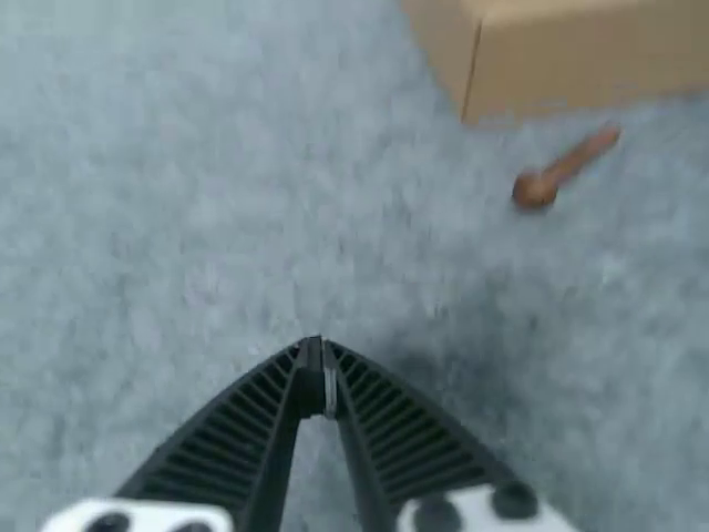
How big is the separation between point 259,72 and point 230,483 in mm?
272

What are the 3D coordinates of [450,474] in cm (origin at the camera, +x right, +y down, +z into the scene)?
(1.6, 3.4, 8.3)

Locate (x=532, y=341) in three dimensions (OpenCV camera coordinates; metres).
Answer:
(0.071, 0.029, 0.198)

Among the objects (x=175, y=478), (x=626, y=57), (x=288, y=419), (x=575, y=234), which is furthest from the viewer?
(x=626, y=57)

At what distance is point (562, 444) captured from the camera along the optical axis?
0.176 m

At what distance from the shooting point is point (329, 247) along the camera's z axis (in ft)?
0.746

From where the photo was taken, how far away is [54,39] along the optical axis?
33.8 centimetres

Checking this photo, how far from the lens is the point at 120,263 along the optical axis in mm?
228

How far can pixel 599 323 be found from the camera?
0.660ft

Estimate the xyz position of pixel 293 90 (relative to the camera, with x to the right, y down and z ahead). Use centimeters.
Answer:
(-3.5, -10.4, 29.3)

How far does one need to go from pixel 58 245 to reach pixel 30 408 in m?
0.079

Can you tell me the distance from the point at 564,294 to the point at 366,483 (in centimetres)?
15.1

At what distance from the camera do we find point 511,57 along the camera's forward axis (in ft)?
0.786

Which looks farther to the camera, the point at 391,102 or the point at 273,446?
the point at 391,102

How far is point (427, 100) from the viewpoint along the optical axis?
28.2cm

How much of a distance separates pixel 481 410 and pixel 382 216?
0.098m

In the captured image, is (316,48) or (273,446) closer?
(273,446)

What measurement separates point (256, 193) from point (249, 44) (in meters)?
0.130

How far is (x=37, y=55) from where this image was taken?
0.328 m

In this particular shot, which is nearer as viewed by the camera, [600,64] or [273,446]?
[273,446]

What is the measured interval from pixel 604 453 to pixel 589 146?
5.61 inches

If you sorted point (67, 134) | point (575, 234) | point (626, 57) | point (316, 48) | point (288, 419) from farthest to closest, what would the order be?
1. point (316, 48)
2. point (67, 134)
3. point (626, 57)
4. point (575, 234)
5. point (288, 419)

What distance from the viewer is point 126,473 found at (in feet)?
0.583
